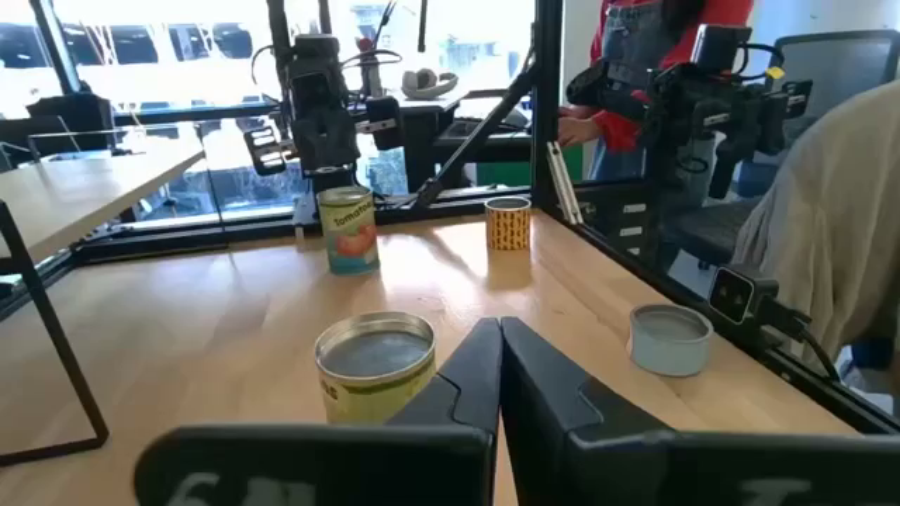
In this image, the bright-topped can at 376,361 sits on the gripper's left.
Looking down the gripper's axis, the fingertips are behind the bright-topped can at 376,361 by 111 millimeters.
